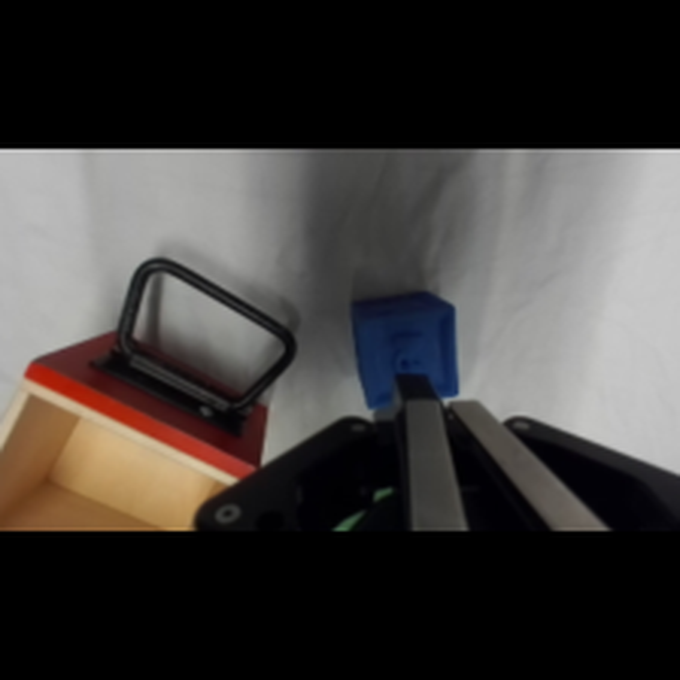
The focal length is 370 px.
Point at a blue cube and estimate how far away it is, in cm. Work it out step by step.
Location: (405, 347)
Edge pixels: (355, 356), (455, 343)
Size in pixels = sqrt((455 - 355)^2 + (356 - 343)^2) = 101 px
Actual size ≈ 5.7 cm
Depth = focal length * actual size / size in pixels = 370 * 5.7 / 101 = 20.9 cm
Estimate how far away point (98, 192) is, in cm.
22.6
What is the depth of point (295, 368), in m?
0.26
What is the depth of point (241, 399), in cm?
22.4
